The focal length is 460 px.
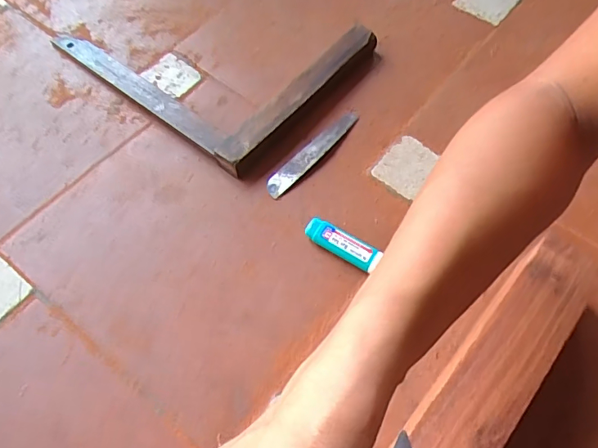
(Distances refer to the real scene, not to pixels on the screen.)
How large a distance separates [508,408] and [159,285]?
31.1 centimetres

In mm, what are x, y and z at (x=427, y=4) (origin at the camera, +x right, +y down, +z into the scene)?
(172, -294, 616)

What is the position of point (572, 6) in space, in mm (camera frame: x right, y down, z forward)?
(362, -289, 610)

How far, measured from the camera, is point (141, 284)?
436 mm

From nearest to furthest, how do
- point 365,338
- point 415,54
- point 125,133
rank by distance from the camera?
point 365,338 → point 125,133 → point 415,54

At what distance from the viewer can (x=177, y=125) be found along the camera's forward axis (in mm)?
501

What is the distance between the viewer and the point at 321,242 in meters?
0.45

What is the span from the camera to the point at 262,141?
482mm

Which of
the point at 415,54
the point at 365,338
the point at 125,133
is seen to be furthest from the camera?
the point at 415,54

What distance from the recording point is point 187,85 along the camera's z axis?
1.809 feet

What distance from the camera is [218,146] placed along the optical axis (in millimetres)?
482

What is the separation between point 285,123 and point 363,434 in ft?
1.22

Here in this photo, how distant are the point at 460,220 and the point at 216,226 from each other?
28.3 cm

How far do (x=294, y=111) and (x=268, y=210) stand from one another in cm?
11.4

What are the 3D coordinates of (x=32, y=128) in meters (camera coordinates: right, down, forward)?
(-0.304, -0.109, 0.525)

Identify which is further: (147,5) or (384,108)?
(147,5)

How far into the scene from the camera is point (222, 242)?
45.2 centimetres

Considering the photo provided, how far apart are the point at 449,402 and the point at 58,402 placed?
1.036 feet

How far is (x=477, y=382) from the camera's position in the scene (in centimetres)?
34.3

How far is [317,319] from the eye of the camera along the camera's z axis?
0.42 meters

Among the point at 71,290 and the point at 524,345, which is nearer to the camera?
the point at 524,345

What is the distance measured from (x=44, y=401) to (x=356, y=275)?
290mm

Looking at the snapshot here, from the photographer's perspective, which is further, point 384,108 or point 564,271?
point 384,108
